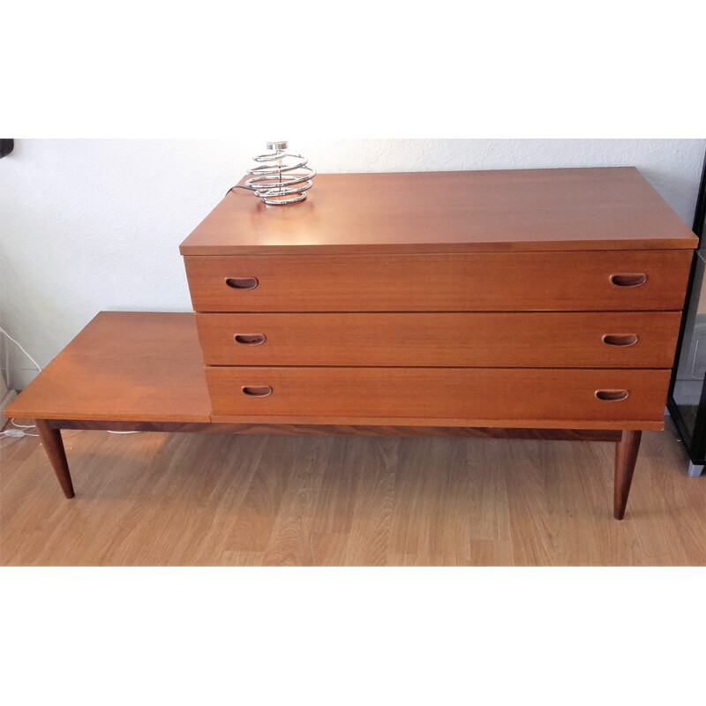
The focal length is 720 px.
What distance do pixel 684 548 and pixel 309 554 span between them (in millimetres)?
894

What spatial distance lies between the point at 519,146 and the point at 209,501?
1.27 metres

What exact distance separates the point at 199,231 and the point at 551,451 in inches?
45.5

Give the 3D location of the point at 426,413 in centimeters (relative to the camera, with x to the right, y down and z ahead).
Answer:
(17, 14, 171)

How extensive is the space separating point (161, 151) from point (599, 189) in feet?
3.88

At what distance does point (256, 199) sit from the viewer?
1824mm

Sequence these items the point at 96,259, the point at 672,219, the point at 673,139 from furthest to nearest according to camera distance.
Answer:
the point at 96,259 > the point at 673,139 > the point at 672,219

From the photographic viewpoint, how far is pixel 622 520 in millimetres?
1816

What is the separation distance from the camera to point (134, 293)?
7.43 feet

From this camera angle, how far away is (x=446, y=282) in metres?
1.55

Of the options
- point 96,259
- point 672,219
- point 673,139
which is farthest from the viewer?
point 96,259

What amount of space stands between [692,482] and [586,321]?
2.23 ft

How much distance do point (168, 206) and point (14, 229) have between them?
509 millimetres

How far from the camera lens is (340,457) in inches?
83.1

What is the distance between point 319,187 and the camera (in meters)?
1.89

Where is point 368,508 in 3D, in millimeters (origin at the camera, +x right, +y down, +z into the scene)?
(41, 412, 1914)

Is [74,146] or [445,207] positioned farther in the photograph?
[74,146]

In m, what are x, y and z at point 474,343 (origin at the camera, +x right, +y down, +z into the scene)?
(0.27, -0.02, 1.61)

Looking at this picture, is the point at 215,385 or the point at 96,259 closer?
the point at 215,385

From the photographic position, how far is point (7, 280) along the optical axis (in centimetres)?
229

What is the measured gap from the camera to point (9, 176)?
2.13m

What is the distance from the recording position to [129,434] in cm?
229
